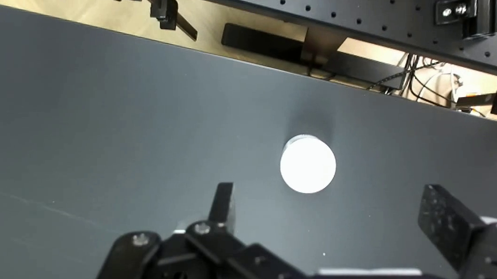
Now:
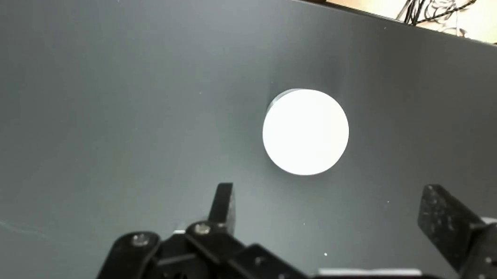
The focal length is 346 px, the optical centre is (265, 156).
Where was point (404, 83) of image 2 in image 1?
[381, 132]
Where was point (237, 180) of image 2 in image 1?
[260, 196]
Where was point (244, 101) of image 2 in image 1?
[268, 141]
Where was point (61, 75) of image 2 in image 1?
[144, 119]
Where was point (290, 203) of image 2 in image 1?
[298, 215]
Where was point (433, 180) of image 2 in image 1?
[403, 202]
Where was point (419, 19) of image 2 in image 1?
[422, 67]
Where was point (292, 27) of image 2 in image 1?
[303, 92]
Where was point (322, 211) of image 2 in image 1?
[322, 221]
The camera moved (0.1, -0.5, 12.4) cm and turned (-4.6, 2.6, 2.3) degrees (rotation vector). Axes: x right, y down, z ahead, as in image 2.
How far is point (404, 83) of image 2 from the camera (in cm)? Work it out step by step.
Match in image 1: (381, 132)
Lens distortion: small
Corrected for the turn = (381, 132) rotated by (4.6, -2.6, -2.3) degrees = (363, 100)
Shift in x = 363 - 404 = -41 px
Pixels from centre = 363 - 265 = 98 px
Depth = (focal length · move right - pixels from centre · move ahead) / shift = (346 · 0.1 - 98 · 12.4) / (-41) = (34.6 - 1215.2) / (-41) = -1180.6 / (-41) = 28.8 cm
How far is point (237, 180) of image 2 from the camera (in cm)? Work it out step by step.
Match in image 1: (260, 196)
Lens distortion: small
Corrected for the turn = (260, 196) rotated by (4.6, -2.6, -2.3) degrees = (245, 169)
Shift in y = 169 - 180 = -11 px
Pixels from centre = 169 - 156 = 13 px
Depth = (focal length · move down - pixels from centre · move ahead) / shift = (346 · (-0.5) - 13 · 12.4) / (-11) = (-173 - 161.2) / (-11) = -334.2 / (-11) = 30.4 cm
